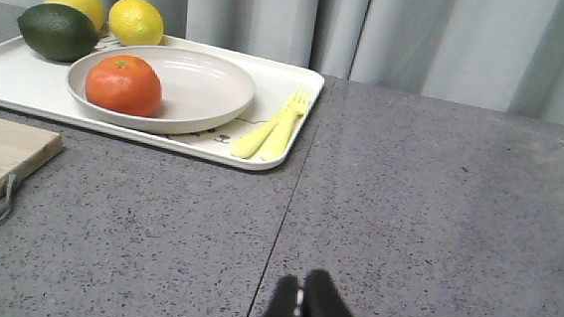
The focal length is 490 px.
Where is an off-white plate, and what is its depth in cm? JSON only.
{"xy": [207, 90], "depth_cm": 59.5}
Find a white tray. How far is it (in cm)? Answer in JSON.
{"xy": [23, 82], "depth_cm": 54.1}
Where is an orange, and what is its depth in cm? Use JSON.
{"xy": [122, 83], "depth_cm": 46.5}
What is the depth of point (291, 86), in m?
0.640
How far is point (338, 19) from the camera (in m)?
0.670
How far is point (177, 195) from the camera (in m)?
0.418
